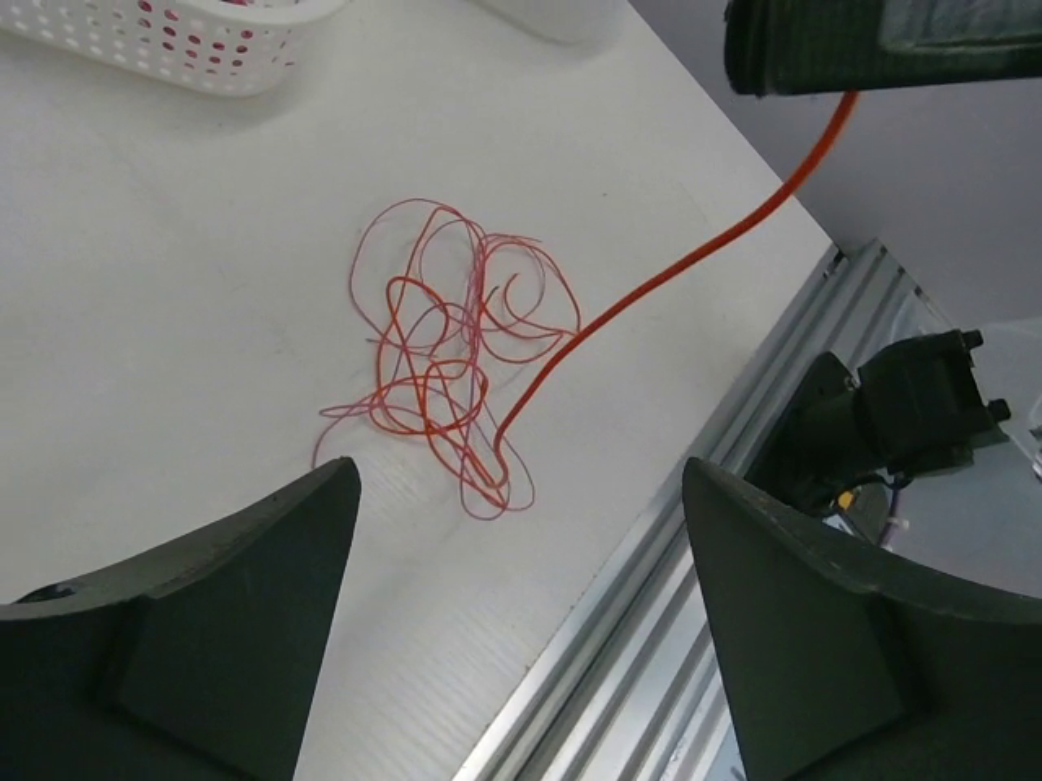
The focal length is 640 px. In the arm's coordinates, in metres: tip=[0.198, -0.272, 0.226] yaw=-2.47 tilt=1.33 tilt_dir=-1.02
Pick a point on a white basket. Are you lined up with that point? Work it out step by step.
White basket: at (215, 47)
Spot straight below the gripper: (340, 585)
Error right in the image: about -0.108 m
Error up in the image: about 0.263 m
Image right, in the arm's axes = (cos(yaw), sin(yaw)) = (cos(-2.47), sin(-2.47)) = (-0.783, -0.622)
Image up, in the arm's axes = (-sin(yaw), cos(yaw)) = (0.622, -0.783)
Move = error right * image right + error up * image up = -0.108 * (-0.783, -0.622) + 0.263 * (0.622, -0.783) = (0.248, -0.139) m
Goal = tip + move = (0.198, -0.272) + (0.248, -0.139) = (0.446, -0.411) m
Length of the move = sqrt(0.248^2 + (-0.139)^2) = 0.284 m
Lined up (within 0.02 m)? 0.284 >= 0.02, so no
